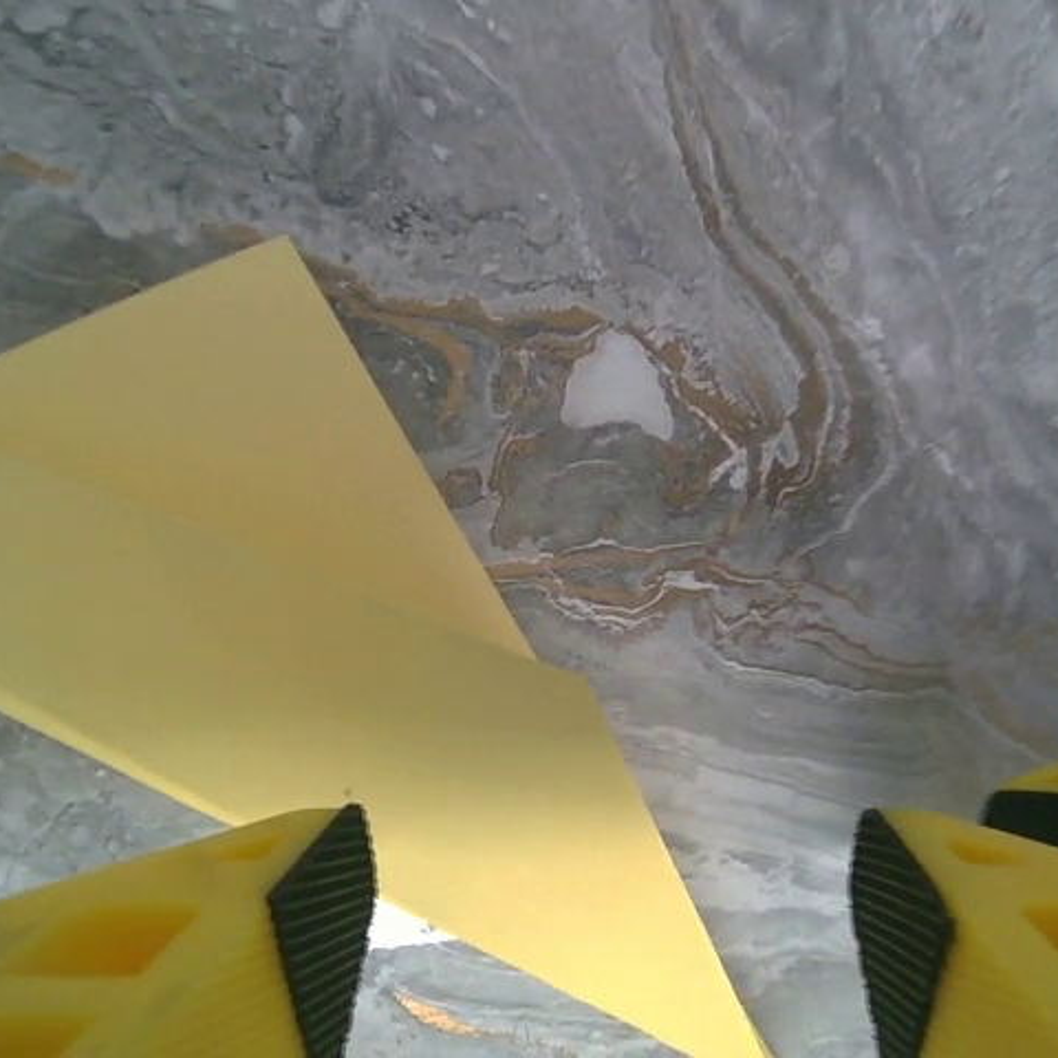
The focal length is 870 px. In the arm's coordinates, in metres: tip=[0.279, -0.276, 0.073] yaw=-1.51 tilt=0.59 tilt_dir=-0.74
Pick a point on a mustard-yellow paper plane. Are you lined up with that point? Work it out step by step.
Mustard-yellow paper plane: pixel (175, 545)
Spot straight below the gripper: (466, 727)
Gap right in the picture ~ -0.043 m
Gap up in the picture ~ 0.032 m
Picture right, in the arm's axes = (cos(yaw), sin(yaw)) = (cos(-1.51), sin(-1.51)) = (0.061, -0.998)
Picture up, in the arm's axes = (-sin(yaw), cos(yaw)) = (0.998, 0.061)
Move = gap right * picture right + gap up * picture up = -0.043 * (0.061, -0.998) + 0.032 * (0.998, 0.061) = (0.029, 0.045) m
Target = tip + move = (0.279, -0.276) + (0.029, 0.045) = (0.308, -0.231) m
Distance to move = sqrt(0.029**2 + 0.045**2) = 0.054 m
Lined up (within 0.02 m)? 0.054 >= 0.02, so no
